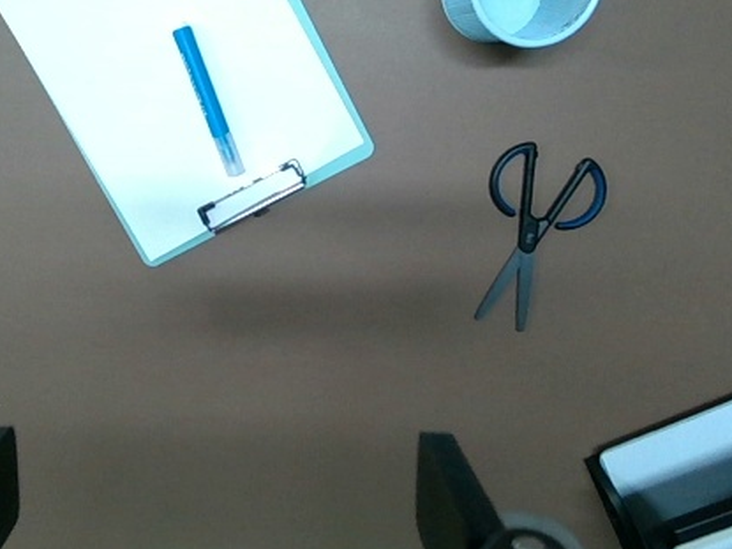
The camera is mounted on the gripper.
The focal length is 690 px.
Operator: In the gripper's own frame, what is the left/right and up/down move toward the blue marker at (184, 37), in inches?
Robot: 2.1 in to the left; 5.7 in up
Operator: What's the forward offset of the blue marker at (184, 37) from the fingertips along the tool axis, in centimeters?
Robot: Approximately 40.6 cm
